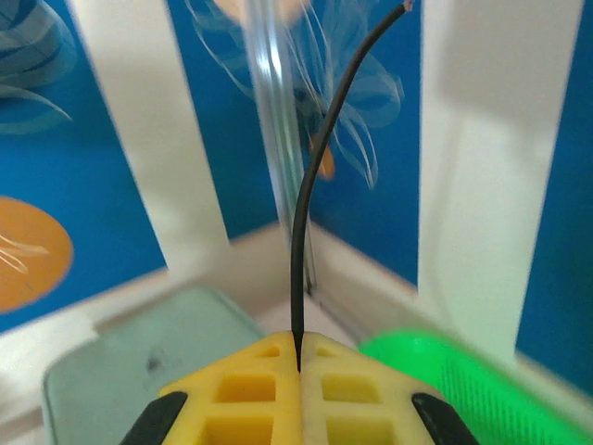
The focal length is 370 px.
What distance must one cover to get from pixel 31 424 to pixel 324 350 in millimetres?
647

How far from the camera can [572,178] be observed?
0.256 metres

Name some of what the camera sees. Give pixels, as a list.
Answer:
- black cable (302,205)

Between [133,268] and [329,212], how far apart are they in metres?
0.315

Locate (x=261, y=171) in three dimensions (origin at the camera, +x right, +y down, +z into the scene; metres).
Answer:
(-0.055, -0.085, 0.611)

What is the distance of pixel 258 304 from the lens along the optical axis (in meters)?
0.698

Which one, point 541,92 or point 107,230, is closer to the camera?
point 541,92

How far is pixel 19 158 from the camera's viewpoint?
0.439 meters

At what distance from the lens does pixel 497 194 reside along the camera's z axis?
0.312 m

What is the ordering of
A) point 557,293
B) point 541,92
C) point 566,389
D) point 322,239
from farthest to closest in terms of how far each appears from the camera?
point 322,239
point 566,389
point 557,293
point 541,92

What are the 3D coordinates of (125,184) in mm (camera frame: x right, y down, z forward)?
(-238, -54, 510)

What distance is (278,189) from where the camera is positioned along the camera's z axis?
63.2 centimetres

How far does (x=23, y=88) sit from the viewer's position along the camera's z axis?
41.9cm

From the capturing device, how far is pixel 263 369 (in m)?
0.072

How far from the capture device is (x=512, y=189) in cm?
29.8

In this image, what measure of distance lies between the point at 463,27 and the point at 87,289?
56.5 centimetres

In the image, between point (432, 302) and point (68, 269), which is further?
point (68, 269)

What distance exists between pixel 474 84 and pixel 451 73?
0.025 meters
